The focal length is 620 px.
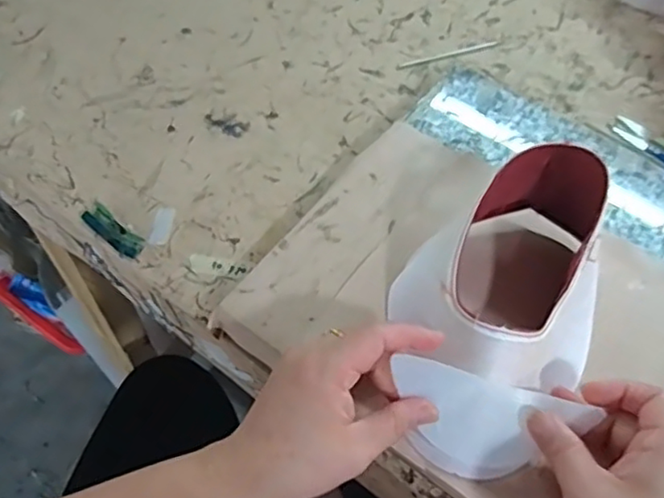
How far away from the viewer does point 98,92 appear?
52.4 centimetres

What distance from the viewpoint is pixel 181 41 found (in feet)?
1.85

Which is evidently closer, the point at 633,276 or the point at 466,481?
the point at 466,481

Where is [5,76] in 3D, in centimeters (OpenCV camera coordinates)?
(-28.1, -14.7, 52.6)

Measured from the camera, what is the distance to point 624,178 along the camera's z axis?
478 millimetres

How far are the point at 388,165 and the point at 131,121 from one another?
215 mm

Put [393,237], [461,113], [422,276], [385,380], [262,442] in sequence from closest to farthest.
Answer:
[262,442] → [385,380] → [422,276] → [393,237] → [461,113]

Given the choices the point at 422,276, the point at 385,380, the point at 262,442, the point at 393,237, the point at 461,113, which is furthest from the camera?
the point at 461,113

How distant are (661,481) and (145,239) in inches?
13.84

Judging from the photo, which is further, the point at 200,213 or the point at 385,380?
the point at 200,213

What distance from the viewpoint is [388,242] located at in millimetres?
436

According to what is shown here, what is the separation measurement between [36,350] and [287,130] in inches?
33.84

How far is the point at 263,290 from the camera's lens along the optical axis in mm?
412

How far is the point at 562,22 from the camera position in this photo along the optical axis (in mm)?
592

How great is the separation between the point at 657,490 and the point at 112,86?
0.48 metres

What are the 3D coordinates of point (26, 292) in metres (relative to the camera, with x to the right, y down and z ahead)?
(-0.482, 0.070, 0.950)

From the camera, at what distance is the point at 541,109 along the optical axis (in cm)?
51.4

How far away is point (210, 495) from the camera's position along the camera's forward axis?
31.4cm

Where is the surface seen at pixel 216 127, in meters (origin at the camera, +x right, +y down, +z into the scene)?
(-0.096, -0.099, 0.512)

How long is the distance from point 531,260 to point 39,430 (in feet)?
3.16

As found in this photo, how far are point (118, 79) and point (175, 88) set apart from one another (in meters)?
0.05

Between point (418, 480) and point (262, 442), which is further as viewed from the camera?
point (418, 480)

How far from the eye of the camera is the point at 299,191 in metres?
0.48
